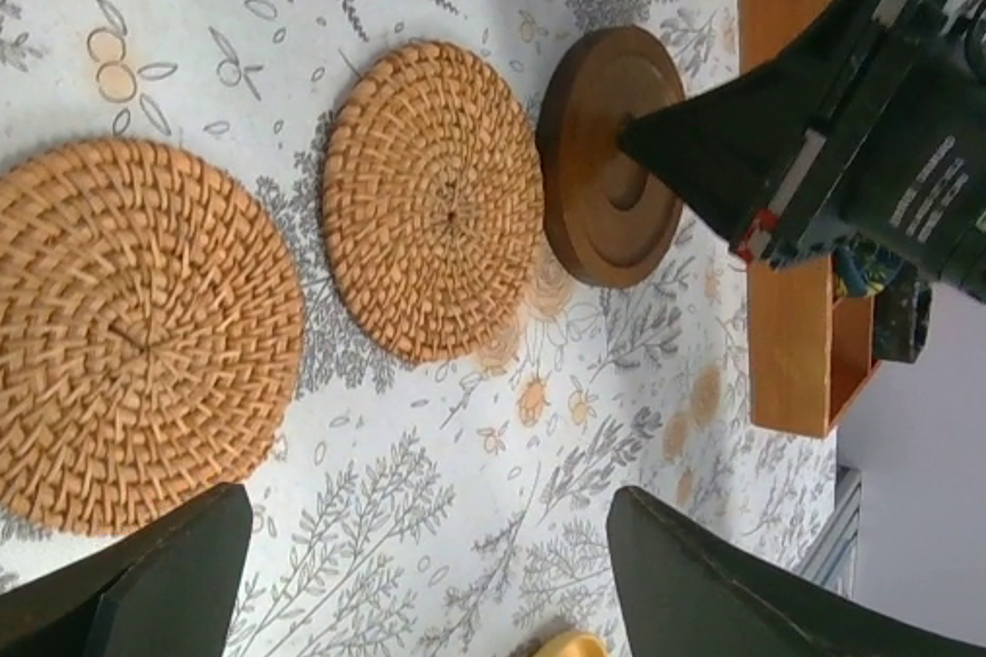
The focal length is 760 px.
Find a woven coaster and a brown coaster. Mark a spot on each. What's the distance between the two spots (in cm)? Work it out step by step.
Woven coaster: at (113, 298), depth ≈ 18.2 cm
Brown coaster: at (609, 220), depth ≈ 32.7 cm
Difference in the image plane ≈ 16.0 cm
Depth difference = 32.7 - 18.2 = 14.5 cm
Straight-line distance = √(difference in the image plane² + depth difference²) = √(16.0² + 14.5²) = 21.6 cm
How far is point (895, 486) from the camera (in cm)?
73.1
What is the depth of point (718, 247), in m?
0.431
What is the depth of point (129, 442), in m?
0.191
